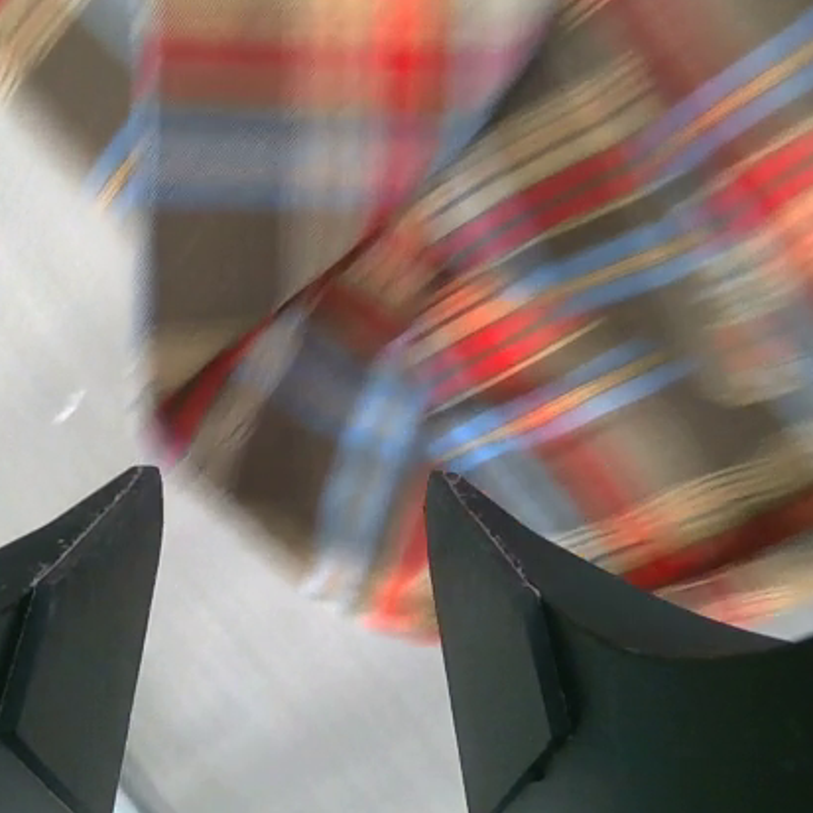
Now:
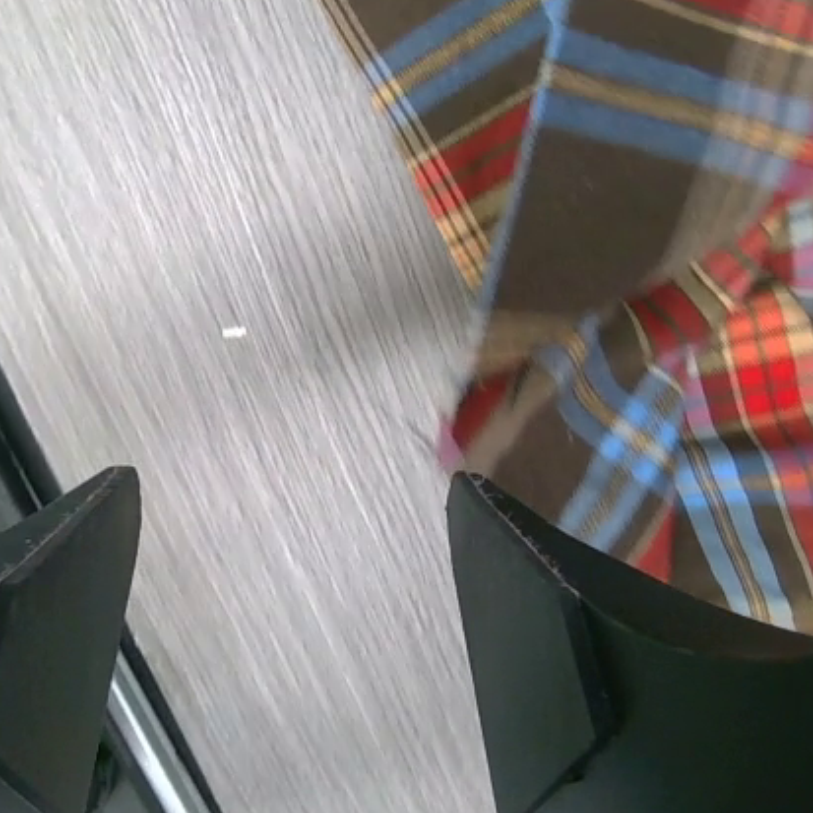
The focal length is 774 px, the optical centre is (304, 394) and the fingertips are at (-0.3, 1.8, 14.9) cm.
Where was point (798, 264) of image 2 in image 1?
[450, 252]
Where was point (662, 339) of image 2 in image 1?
[364, 342]
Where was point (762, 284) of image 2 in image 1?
[442, 273]
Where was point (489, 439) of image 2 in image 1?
[213, 441]
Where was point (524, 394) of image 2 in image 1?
[235, 400]
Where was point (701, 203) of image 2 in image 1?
[293, 236]
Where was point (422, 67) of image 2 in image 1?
[126, 166]
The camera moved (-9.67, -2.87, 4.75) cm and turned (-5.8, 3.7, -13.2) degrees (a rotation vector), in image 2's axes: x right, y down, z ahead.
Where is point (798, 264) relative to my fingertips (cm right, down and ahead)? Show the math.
Match in image 1: (450, 252)
Lens distortion: small
With the camera's turn undone = (450, 252) rotated by (5.8, -3.7, 13.2) degrees = (440, 204)
Disparity in x = 440 - 798 = -358 px
Pixels from centre = 440 - 304 = 136 px
Depth = (focal length * move right - pixels from centre * move ahead) / disparity = (774 * (-9.67) - 136 * 4.75) / (-358) = (-7484.58 - 646) / (-358) = -8130.58 / (-358) = 22.7 cm
Right of the camera ~ 14.7 cm
Down from the camera ~ -3.9 cm
From the fingertips = (right, down, depth) - fingertips = (14.7, -3.9, 22.7) - (-0.3, 1.8, 14.9) = (15.0, -5.7, 7.8) cm
Between the fingers? no
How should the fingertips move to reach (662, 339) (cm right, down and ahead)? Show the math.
Match in image 1: (364, 342)
Lens distortion: small
With the camera's turn undone = (364, 342) rotated by (5.8, -3.7, 13.2) degrees = (334, 273)
Disparity in x = 334 - 662 = -328 px
Pixels from centre = 334 - 304 = 30 px
Depth = (focal length * move right - pixels from centre * move ahead) / disparity = (774 * (-9.67) - 30 * 4.75) / (-328) = (-7484.58 - 142.5) / (-328) = -7627.08 / (-328) = 23.3 cm
Right of the camera = (x - centre x) * depth / focal length = (662 - 304) * 23.3 / 774 = 10.8 cm
Down from the camera = (y - centre y) * depth / focal length = (339 - 394) * 23.3 / 774 = -1.7 cm
From the fingertips = (right, down, depth) - fingertips = (10.8, -1.7, 23.3) - (-0.3, 1.8, 14.9) = (11.1, -3.5, 8.4) cm
Between the fingers? no
